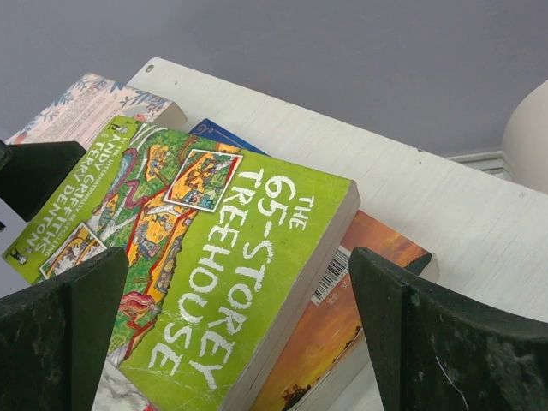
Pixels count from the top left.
Tell me whether point <290, 22> is closer to the camera than point <7, 119>. (Y/N)
Y

Give the depth of point <341, 134> relative to the camera. [centimetres]
Roughly 26.1 centimetres

How far away does point <533, 276> sit from the point where this was shot in centimetres?
Roughly 16.8 centimetres

What's the distance to point <92, 128> from the camera position in centimetres?
Roughly 33.4 centimetres

Camera distance of point <229, 294> in centimetres?
Roughly 16.6 centimetres

